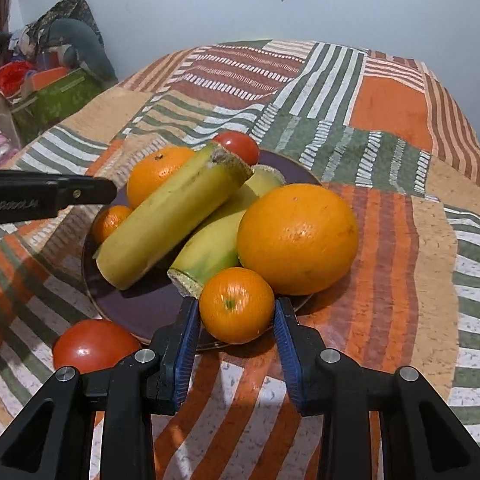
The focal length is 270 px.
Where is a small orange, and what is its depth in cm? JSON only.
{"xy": [236, 304], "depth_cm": 11.0}
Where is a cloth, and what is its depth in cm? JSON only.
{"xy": [393, 258], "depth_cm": 15.5}
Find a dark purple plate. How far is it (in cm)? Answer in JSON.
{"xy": [121, 305], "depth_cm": 16.1}
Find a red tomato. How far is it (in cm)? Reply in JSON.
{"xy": [238, 145], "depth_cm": 20.1}
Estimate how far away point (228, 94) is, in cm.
34.2
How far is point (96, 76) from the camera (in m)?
1.146
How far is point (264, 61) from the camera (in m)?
0.378
